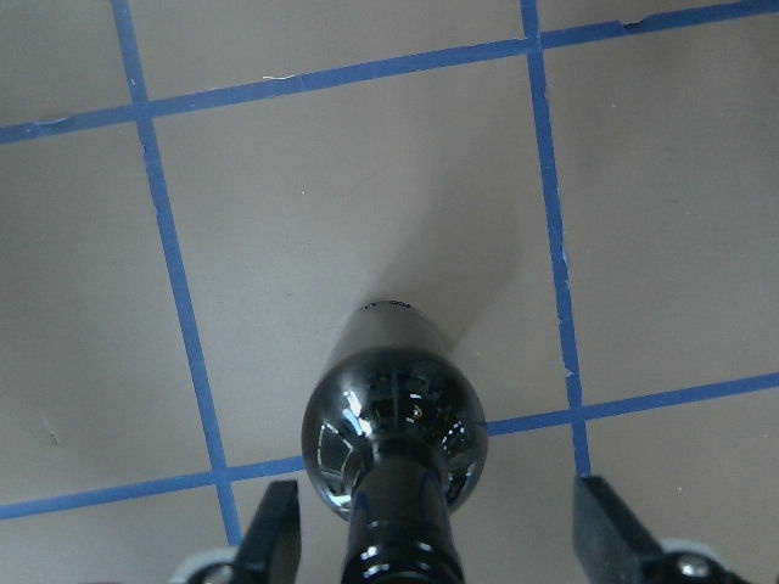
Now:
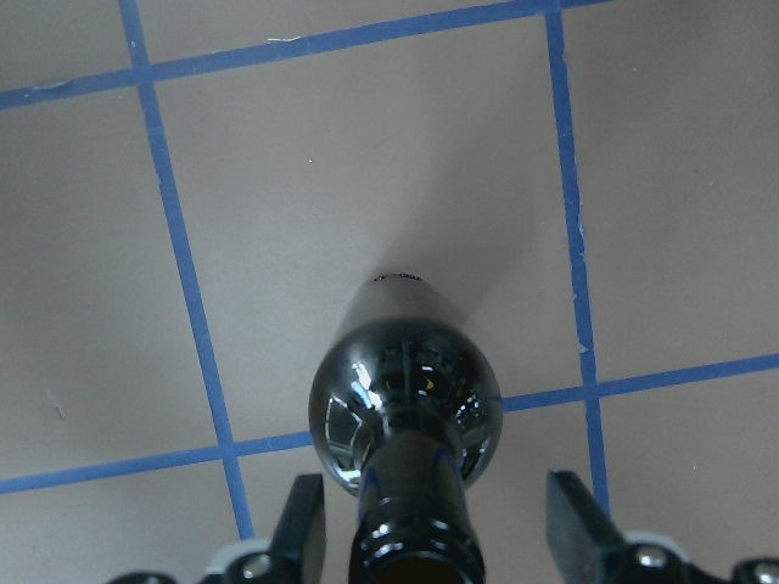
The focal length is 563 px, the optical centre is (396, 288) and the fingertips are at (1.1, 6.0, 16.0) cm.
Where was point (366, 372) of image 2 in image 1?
[357, 400]
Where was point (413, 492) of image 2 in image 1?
[400, 515]
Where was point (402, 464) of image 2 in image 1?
[390, 488]
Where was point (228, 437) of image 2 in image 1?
[221, 462]
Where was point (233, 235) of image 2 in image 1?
[227, 264]
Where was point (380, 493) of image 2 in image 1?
[369, 516]
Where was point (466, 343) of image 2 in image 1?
[453, 371]
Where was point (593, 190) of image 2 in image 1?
[575, 220]
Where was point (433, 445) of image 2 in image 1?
[420, 470]
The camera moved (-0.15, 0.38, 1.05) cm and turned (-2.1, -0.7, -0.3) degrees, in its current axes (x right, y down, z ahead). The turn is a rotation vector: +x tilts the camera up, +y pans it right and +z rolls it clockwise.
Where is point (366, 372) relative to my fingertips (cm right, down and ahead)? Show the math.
Match in image 1: (357, 400)
Lens distortion: small
Without the rotation = (357, 400) rotated by (2.1, 0.7, 0.3) degrees = (364, 378)
Parallax in y = 378 - 372 = 6 px, too small to triangulate
Depth ≈ 19.6 cm
Right of the camera = (x - centre x) · depth / focal length = (366 - 396) · 19.6 / 563 = -1.0 cm
Down from the camera = (y - centre y) · depth / focal length = (372 - 288) · 19.6 / 563 = 2.9 cm
From the fingertips = (right, down, depth) - fingertips = (-1.0, 2.9, 19.6) - (1.1, 6.0, 16.0) = (-2.1, -3.1, 3.6) cm
Between the fingers? no
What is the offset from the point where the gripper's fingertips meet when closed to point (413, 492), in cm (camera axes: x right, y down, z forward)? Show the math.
Match in image 1: (400, 515)
Lens distortion: small
Without the rotation = (400, 515) rotated by (2.1, 0.7, 0.3) degrees = (406, 491)
Parallax in x = 406 - 413 = -7 px, too small to triangulate
Depth ≈ 14.2 cm
Right of the camera = (x - centre x) · depth / focal length = (413 - 396) · 14.2 / 563 = 0.4 cm
Down from the camera = (y - centre y) · depth / focal length = (492 - 288) · 14.2 / 563 = 5.1 cm
From the fingertips = (right, down, depth) - fingertips = (0.4, 5.1, 14.2) - (1.1, 6.0, 16.0) = (-0.7, -0.9, -1.8) cm
Between the fingers? maybe
